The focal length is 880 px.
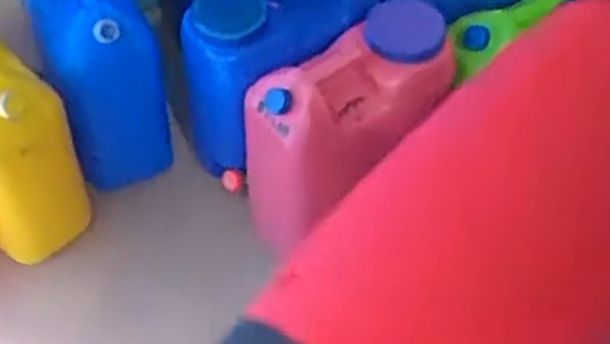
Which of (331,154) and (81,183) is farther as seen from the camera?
(81,183)

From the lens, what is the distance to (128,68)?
145.4 cm

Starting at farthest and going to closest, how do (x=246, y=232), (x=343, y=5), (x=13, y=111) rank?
1. (x=246, y=232)
2. (x=343, y=5)
3. (x=13, y=111)

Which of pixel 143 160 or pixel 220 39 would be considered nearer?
pixel 220 39

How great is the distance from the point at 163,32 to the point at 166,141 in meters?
0.23

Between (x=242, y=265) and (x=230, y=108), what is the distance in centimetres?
34.0

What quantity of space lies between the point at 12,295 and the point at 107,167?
0.919 feet

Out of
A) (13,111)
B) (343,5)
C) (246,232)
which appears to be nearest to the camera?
(13,111)

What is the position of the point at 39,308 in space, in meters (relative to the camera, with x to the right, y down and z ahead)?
(-0.476, 0.246, 1.550)

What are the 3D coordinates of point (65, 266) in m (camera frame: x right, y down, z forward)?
(-0.435, 0.173, 1.568)

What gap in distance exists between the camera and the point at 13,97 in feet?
4.09

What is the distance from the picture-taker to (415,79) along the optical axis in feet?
4.40

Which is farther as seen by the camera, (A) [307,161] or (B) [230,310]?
(B) [230,310]

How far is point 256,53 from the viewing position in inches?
54.57

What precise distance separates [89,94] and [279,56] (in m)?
0.34

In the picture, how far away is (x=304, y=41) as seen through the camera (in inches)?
56.03

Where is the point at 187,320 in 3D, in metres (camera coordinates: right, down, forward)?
(-0.226, 0.284, 1.686)

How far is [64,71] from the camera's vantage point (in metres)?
1.48

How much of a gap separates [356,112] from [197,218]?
1.501 feet

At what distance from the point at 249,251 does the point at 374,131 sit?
17.79 inches

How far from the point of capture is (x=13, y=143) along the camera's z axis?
132.5 centimetres

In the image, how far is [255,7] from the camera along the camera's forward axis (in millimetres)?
1374

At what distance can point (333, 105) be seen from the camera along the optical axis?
4.296 ft
